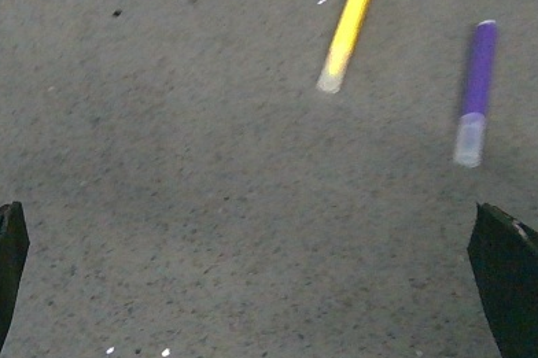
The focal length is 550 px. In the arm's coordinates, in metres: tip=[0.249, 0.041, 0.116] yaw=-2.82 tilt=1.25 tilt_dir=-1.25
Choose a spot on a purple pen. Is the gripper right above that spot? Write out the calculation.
Purple pen: at (472, 124)
Going straight down, the gripper lands: below the image
Gap right in the image ~ 0.182 m
Gap up in the image ~ 0.188 m
Image right, in the arm's axes = (cos(yaw), sin(yaw)) = (cos(-2.82), sin(-2.82)) = (-0.949, -0.316)
Image up, in the arm's axes = (-sin(yaw), cos(yaw)) = (0.316, -0.949)
Move = gap right * image right + gap up * image up = 0.182 * (-0.949, -0.316) + 0.188 * (0.316, -0.949) = (-0.113, -0.236) m
Goal = tip + move = (0.249, 0.041) + (-0.113, -0.236) = (0.136, -0.195) m
Distance to move = sqrt((-0.113)**2 + (-0.236)**2) = 0.262 m
Lined up (within 0.02 m)? 0.262 >= 0.02, so no
